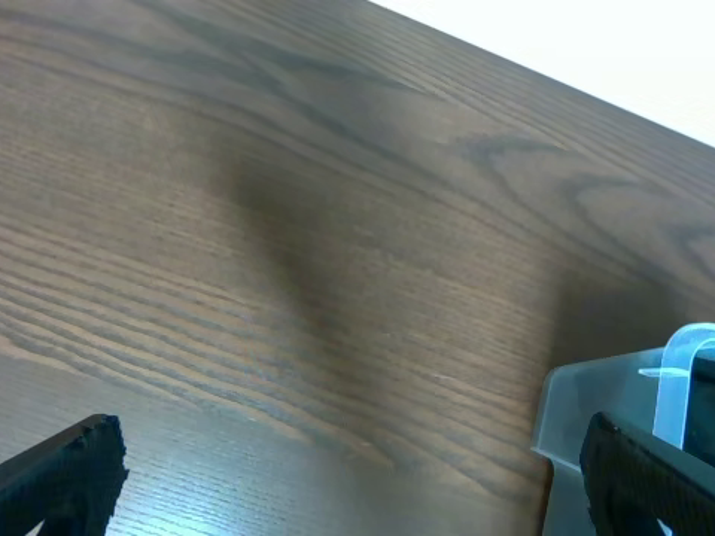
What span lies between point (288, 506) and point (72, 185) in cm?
26.3

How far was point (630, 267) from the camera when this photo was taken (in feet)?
1.36

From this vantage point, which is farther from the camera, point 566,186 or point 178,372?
point 566,186

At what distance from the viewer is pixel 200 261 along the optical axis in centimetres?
33.6

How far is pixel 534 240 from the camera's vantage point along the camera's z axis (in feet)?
1.31

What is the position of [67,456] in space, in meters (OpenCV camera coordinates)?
(-0.047, 0.030, 0.076)

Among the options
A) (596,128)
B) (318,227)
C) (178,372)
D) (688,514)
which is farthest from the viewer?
(596,128)

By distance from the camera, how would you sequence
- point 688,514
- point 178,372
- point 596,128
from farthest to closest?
point 596,128
point 178,372
point 688,514

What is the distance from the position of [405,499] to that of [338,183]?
0.23 m

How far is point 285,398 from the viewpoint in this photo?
0.33 metres

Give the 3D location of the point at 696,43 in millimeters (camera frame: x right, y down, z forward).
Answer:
(257, -170, 371)

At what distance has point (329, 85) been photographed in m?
0.39

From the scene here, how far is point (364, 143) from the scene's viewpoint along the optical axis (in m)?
0.38

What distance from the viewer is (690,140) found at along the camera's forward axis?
0.46m

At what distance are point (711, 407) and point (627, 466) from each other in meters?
0.24

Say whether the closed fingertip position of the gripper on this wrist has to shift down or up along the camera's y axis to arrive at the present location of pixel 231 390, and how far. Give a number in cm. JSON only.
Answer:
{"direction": "down", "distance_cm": 4.9}

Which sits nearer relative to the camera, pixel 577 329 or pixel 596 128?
pixel 577 329

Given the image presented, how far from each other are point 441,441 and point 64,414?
0.25 m

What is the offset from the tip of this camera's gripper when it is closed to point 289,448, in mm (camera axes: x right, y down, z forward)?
(-42, 88, 228)

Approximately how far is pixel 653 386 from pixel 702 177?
299 mm

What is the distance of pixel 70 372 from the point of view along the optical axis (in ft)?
0.99

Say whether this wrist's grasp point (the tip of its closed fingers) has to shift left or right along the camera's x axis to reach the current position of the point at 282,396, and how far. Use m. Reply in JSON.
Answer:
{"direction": "left", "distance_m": 0.048}

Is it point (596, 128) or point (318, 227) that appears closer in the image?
point (318, 227)

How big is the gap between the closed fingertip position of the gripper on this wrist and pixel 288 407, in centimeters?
24.5

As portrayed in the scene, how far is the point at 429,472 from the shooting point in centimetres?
34.1

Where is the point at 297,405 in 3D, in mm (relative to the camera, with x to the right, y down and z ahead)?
(-41, 94, 330)

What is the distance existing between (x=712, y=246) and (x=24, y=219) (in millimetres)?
557
